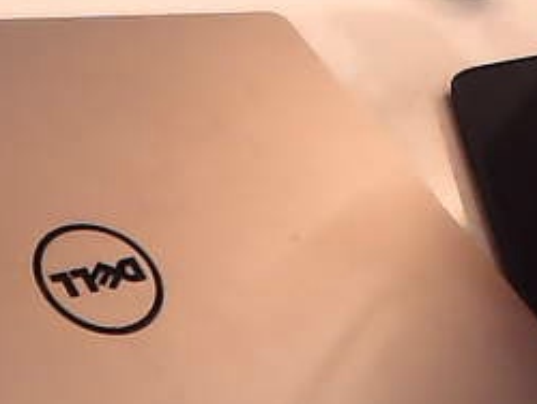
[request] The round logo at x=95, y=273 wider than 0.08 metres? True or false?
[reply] false
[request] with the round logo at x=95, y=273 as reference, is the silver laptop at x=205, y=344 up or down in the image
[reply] down
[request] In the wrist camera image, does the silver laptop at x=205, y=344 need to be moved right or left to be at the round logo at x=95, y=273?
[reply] left
